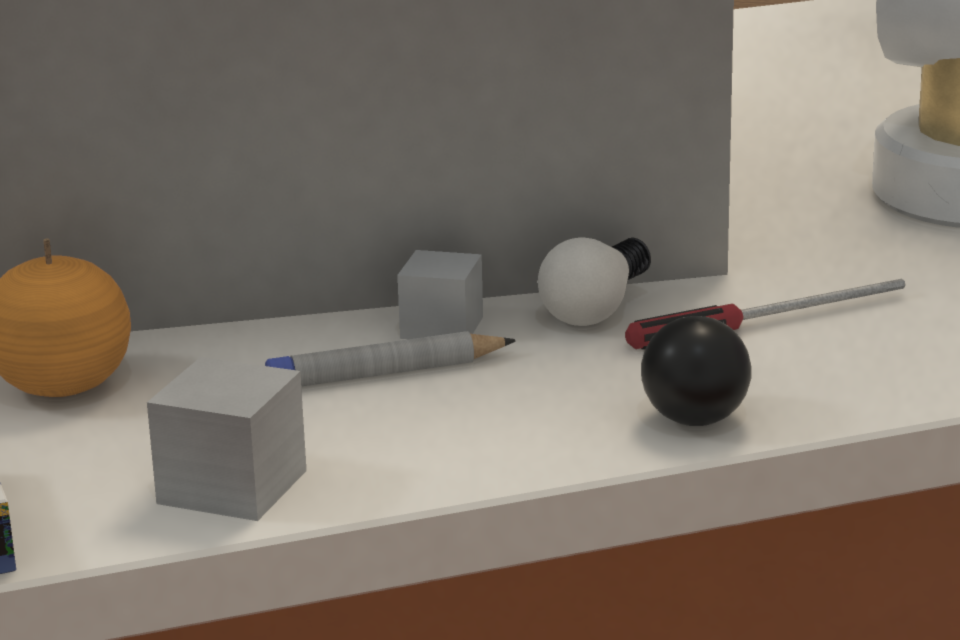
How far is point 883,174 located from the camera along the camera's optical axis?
3.453ft

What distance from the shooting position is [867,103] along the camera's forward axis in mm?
1210

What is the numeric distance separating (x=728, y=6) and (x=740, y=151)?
213 millimetres

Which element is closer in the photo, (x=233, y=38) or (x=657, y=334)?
(x=657, y=334)

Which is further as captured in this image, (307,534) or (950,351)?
(950,351)

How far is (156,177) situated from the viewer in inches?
36.12

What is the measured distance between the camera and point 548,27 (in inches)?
36.36

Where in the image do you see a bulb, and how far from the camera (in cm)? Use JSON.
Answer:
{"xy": [589, 278], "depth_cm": 91.3}

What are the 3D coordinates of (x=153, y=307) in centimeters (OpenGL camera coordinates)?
(-14.2, 0.5, -94.0)

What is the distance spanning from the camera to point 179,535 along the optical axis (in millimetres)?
774

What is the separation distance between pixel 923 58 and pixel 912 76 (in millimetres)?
227

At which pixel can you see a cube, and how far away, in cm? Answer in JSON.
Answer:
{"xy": [440, 294], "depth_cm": 91.5}

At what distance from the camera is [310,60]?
0.910m

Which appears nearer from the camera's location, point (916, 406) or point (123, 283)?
point (916, 406)

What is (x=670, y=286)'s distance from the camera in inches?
38.35

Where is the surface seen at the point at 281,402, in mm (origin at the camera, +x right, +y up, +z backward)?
(-72, -30, -788)

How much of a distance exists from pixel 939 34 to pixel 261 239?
33.4 cm

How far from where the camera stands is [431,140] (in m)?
0.934

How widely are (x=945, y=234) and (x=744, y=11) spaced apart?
403 mm
